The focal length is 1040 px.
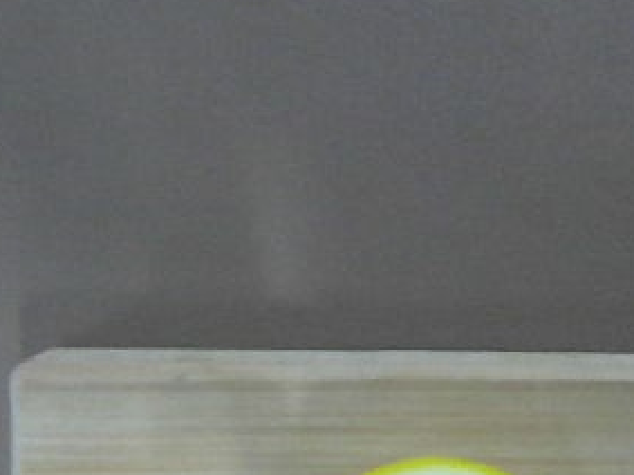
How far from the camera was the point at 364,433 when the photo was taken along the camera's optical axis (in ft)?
0.62

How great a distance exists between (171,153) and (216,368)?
0.04m

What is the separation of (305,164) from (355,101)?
0.02 m

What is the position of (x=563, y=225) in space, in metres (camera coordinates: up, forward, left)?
(0.002, 0.197, -0.047)

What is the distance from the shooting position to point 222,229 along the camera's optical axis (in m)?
0.21

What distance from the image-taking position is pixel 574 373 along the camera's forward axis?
0.603 ft

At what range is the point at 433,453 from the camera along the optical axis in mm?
186

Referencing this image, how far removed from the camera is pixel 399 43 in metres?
0.20

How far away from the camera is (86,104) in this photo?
0.679 ft

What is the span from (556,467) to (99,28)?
4.72 inches

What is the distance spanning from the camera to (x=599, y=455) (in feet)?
0.60

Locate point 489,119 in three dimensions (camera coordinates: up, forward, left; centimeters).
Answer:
(2.3, 19.7, -3.3)

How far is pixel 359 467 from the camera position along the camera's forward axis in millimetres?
188

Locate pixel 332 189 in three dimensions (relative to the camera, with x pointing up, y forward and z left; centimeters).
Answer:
(0.9, 20.2, -0.3)

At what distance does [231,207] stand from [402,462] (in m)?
0.06

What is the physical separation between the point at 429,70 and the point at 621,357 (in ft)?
0.21

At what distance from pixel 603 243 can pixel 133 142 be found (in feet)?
0.31

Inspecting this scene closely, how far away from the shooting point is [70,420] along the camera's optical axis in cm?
19.6
